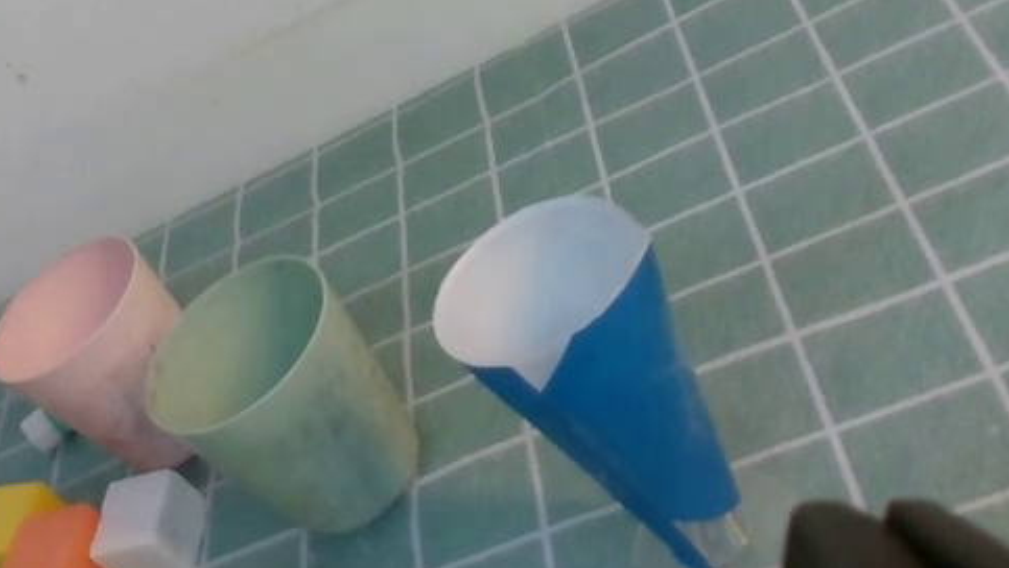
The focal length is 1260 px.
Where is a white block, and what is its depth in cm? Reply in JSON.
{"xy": [149, 525], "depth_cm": 49.9}
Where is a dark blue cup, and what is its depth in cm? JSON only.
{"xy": [604, 356], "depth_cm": 31.2}
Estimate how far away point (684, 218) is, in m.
0.503
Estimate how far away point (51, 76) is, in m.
0.664
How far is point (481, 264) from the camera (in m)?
0.346
